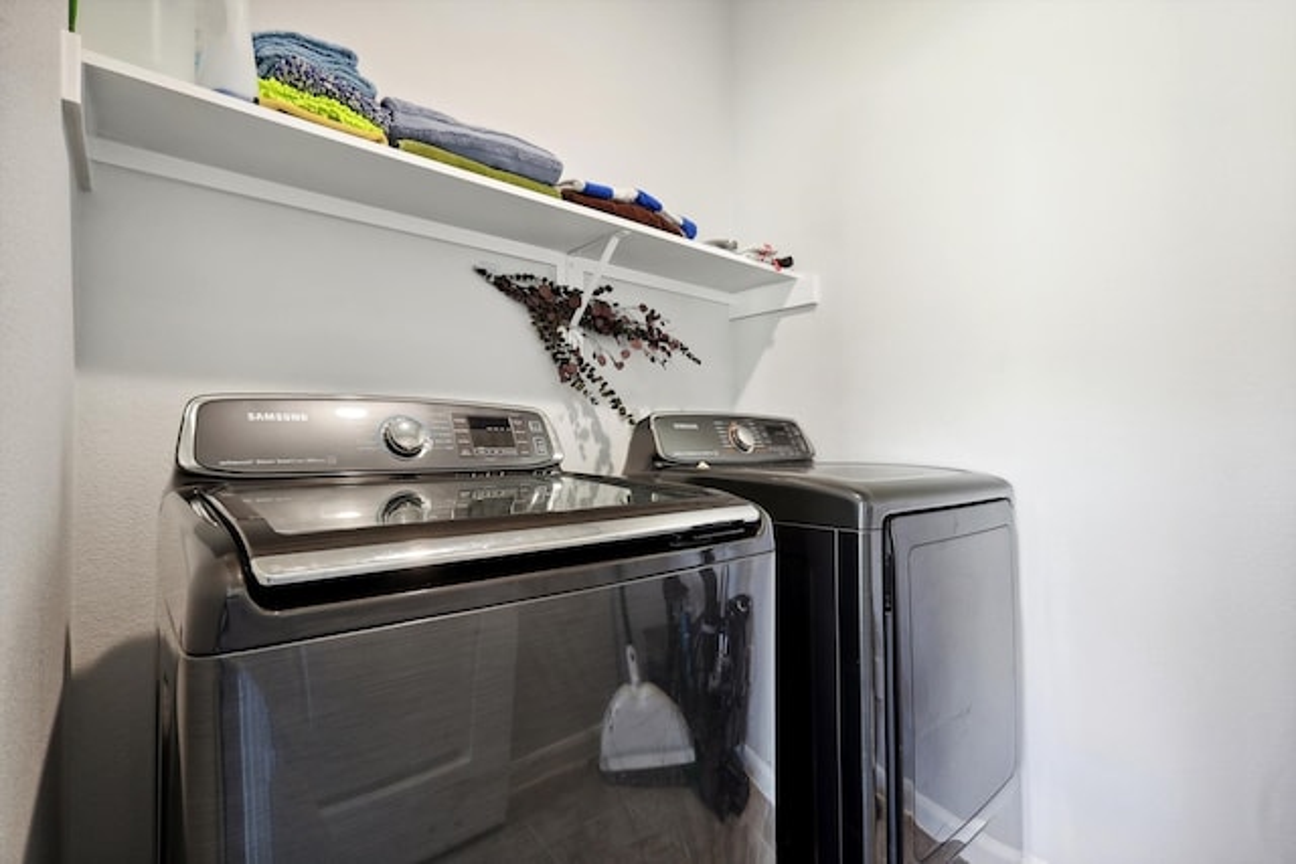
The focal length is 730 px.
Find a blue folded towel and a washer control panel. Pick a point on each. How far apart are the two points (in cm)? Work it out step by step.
Blue folded towel: pixel (470, 142), depth ≈ 130.1 cm
Washer control panel: pixel (359, 436), depth ≈ 110.3 cm
Offset across the image ≈ 53.7 cm
Depth offset = 130.1 - 110.3 = 19.8 cm
Straight-line distance = √(offset across the image² + depth offset²) = √(53.7² + 19.8²) = 57.2 cm
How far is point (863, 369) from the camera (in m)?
1.804
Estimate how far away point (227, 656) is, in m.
0.615
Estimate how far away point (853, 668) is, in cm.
108.3
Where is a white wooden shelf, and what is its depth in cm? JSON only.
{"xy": [379, 181], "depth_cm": 127.3}
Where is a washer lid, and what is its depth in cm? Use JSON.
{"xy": [456, 519], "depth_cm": 77.1}
